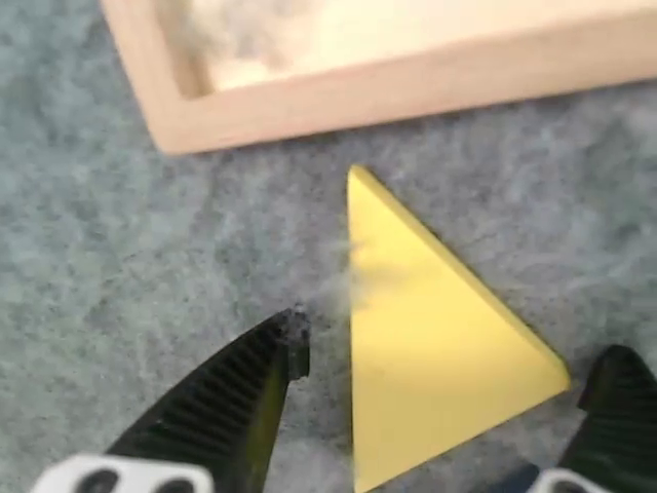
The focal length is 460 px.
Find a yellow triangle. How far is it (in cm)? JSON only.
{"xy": [448, 365], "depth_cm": 11.2}
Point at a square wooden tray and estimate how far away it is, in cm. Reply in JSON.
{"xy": [365, 62], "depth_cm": 8.7}
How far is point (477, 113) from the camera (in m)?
0.090
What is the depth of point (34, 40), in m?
0.098
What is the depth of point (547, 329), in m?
0.109
